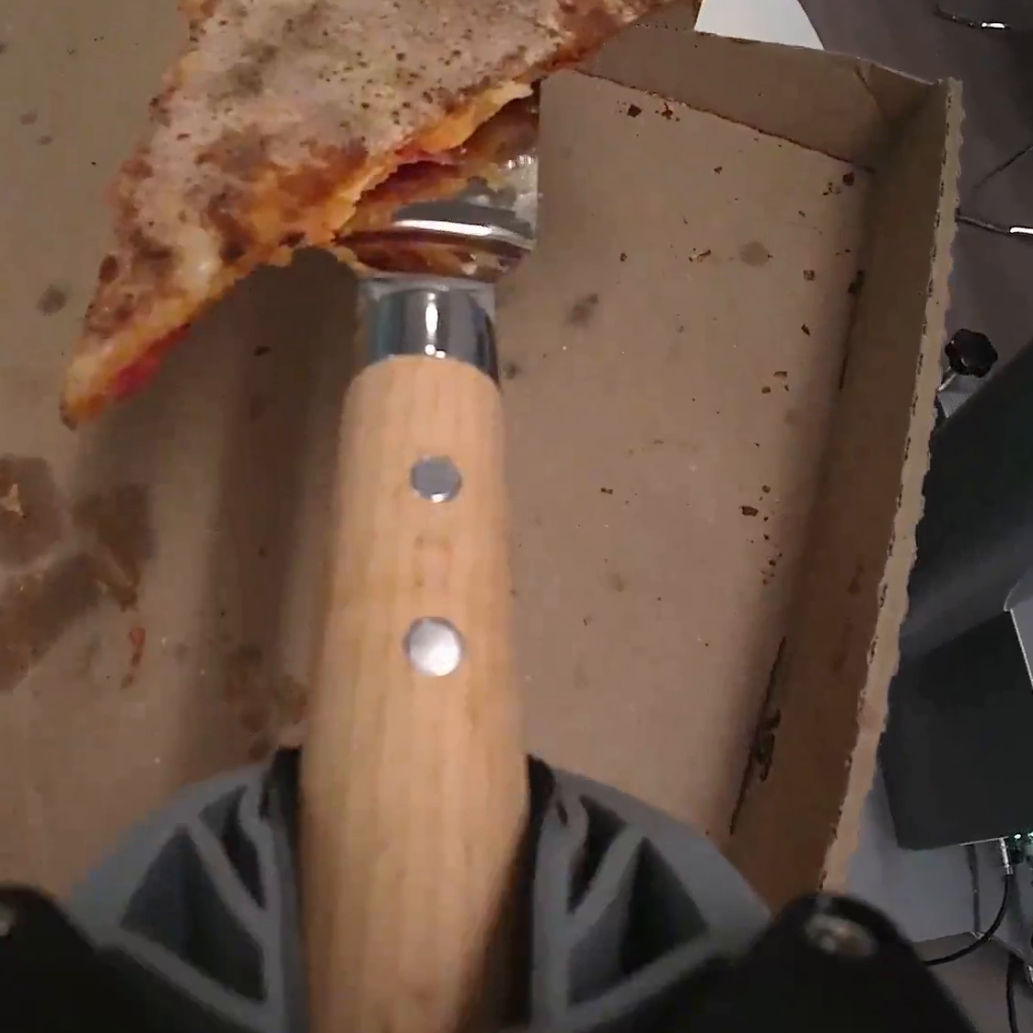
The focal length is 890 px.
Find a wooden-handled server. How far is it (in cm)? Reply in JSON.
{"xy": [412, 758], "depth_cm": 10.3}
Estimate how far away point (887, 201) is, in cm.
27.9
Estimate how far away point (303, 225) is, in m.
0.149
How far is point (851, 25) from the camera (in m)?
1.460
